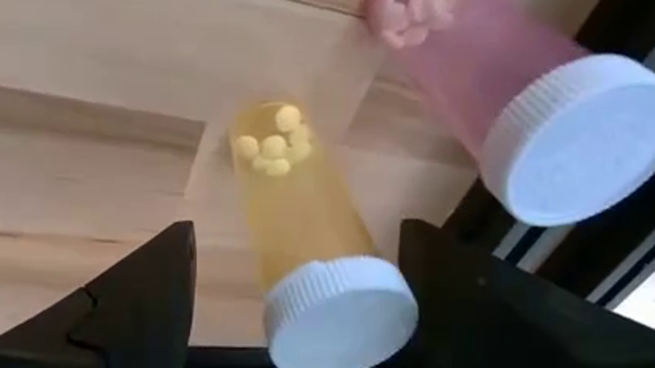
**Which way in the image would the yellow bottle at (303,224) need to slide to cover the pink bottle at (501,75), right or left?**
right

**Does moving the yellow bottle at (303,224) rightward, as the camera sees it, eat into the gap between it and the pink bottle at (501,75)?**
yes

